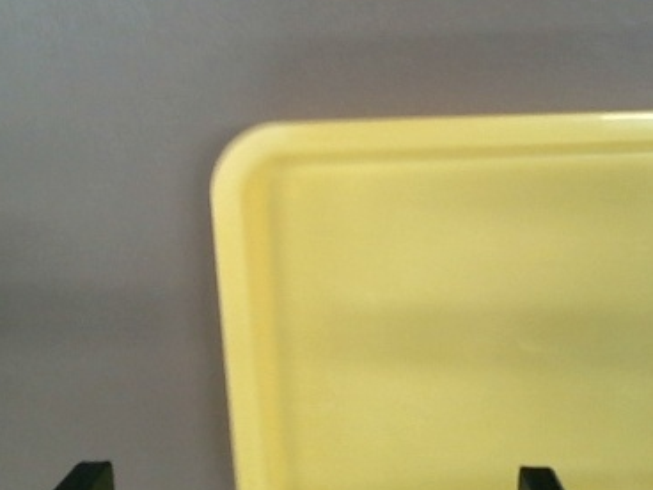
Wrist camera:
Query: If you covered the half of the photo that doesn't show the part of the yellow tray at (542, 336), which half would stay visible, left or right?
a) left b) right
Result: b) right
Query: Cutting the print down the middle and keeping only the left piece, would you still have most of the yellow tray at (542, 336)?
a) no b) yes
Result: a) no
